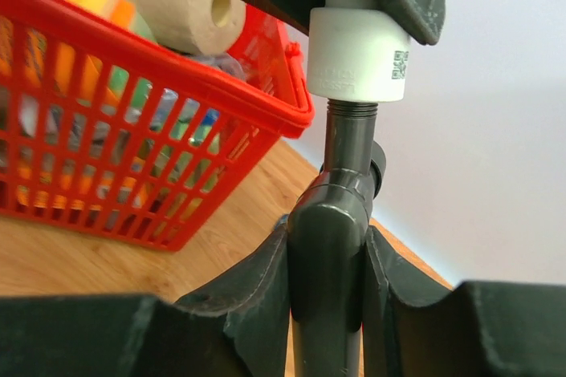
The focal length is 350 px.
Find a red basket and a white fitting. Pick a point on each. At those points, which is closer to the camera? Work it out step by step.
Red basket: at (74, 196), depth ≈ 30.4 cm
White fitting: at (357, 58), depth ≈ 11.0 cm
Compare the depths: 11.0 < 30.4
Closer: white fitting
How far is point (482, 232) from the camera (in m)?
0.683
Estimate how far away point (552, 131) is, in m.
0.586
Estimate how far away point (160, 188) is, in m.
0.306
